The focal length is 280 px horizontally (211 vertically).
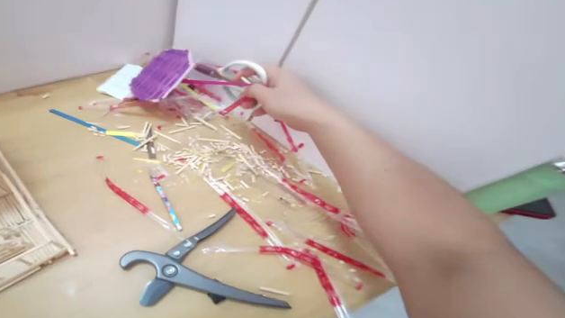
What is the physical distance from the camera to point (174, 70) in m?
0.442

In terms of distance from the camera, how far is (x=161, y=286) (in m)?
0.267

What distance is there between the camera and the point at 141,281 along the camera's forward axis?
27.0 centimetres

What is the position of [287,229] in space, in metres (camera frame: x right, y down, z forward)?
(0.007, 0.124, 0.390)

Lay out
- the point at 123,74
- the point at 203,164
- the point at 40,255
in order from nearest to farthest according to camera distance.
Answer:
1. the point at 40,255
2. the point at 203,164
3. the point at 123,74

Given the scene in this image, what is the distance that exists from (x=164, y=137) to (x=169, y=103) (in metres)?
0.109

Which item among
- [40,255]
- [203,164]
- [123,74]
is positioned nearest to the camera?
[40,255]

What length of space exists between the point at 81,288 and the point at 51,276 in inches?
1.61

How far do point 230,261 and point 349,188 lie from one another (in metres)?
0.172

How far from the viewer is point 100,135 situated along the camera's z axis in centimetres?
39.6

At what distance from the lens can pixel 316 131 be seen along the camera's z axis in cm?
34.7

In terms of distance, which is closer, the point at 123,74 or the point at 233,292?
the point at 233,292

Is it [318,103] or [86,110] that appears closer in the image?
[318,103]

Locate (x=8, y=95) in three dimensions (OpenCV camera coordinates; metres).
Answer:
(-0.467, -0.161, 0.386)

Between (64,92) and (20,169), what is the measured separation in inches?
8.94

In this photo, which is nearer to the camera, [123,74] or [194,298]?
[194,298]

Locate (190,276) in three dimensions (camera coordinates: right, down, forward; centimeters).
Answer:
(-9.5, 17.2, 28.3)

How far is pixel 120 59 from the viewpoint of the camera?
543mm

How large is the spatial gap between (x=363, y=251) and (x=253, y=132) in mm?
284

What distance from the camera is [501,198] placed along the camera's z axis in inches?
15.81

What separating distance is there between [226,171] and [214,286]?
0.701 ft

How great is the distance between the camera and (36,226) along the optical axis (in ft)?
0.850

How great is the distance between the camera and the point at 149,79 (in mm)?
471
